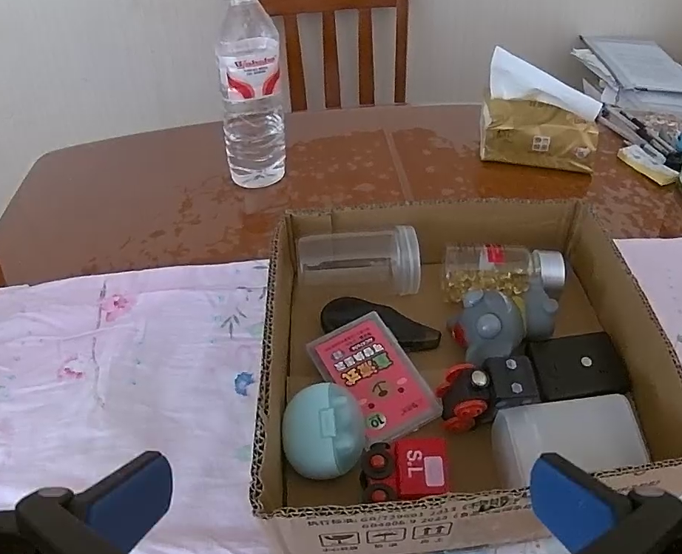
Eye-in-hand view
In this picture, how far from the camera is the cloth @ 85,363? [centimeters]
40.1 centimeters
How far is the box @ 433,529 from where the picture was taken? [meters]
0.256 meters
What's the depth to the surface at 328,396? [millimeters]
319 millimeters
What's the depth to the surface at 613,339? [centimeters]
37.1 centimeters
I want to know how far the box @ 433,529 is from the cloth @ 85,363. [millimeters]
296 millimeters
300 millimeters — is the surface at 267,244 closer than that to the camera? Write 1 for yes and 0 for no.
0
